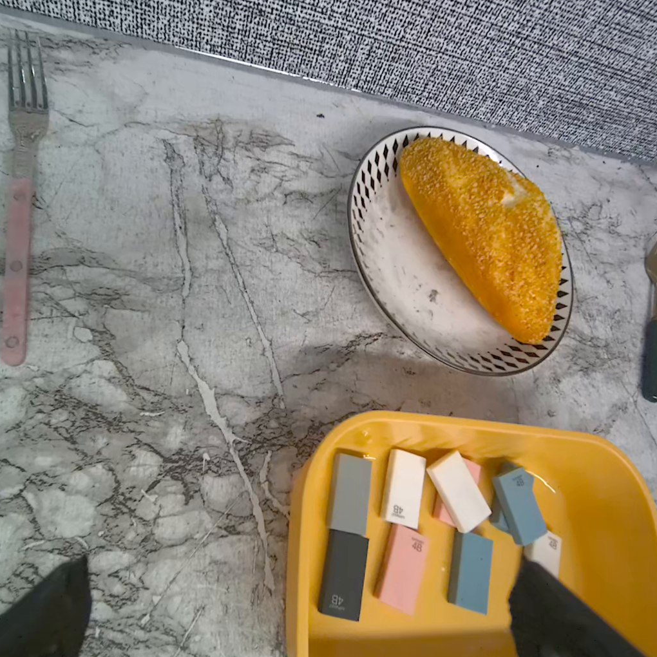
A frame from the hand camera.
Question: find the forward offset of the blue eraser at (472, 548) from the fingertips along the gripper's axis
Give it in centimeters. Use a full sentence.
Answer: Counting only the direction the gripper points, the blue eraser at (472, 548) is ahead of the jaw tips by 13.4 cm.

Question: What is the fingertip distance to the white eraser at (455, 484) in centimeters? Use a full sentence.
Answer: The straight-line distance between the gripper tips and the white eraser at (455, 484) is 22.2 cm.

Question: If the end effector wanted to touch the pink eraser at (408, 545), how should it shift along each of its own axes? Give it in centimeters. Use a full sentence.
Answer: The hand-frame displacement from the fingertips to the pink eraser at (408, 545) is 7.4 cm to the right, 14.5 cm down and 12.5 cm forward.

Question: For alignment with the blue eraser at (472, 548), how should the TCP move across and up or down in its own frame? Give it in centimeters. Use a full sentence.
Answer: To center the blue eraser at (472, 548) on the tool axis, the gripper moves 12.0 cm to the right and 15.8 cm down.

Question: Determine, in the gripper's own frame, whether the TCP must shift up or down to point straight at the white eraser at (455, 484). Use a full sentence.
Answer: For pointing at the white eraser at (455, 484), the required vertical shift in the gripper's own frame is down.

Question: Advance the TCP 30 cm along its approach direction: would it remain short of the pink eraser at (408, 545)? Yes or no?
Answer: no

